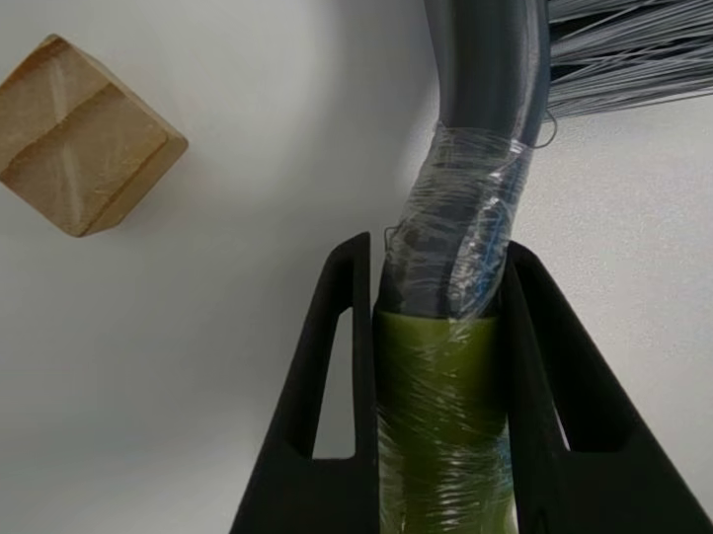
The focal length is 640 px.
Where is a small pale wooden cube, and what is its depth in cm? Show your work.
Location: (73, 133)
Edge pixels: (21, 198), (123, 83)
Apparent size = √((123 - 21)² + (198 - 83)²) = 154 px
True size ≈ 2.6 cm
Distance = focal length · true size / apparent size = 640 · 2.6 / 154 = 10.8 cm
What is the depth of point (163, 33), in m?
0.131
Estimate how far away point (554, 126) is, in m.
0.148
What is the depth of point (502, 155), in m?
0.101
